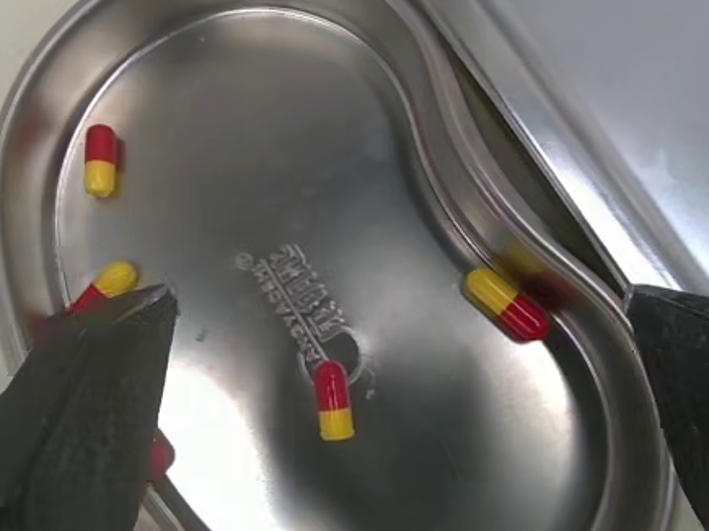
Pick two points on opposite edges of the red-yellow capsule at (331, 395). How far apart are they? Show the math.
True size ~ 1.9 cm
Endpoints: (326, 360), (339, 440)
Size in pixels = sqrt((339 - 326)**2 + (440 - 360)**2) = 81 px
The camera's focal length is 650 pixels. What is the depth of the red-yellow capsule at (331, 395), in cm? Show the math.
Depth = focal length * true size / size in pixels = 650 * 1.9 / 81 = 15.2 cm
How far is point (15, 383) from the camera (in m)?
0.07
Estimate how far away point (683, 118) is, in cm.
16.9
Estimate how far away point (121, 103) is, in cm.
18.3
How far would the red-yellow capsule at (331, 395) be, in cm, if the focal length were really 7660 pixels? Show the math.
Depth = focal length * true size / size in pixels = 7660 * 1.9 / 81 = 179.7 cm
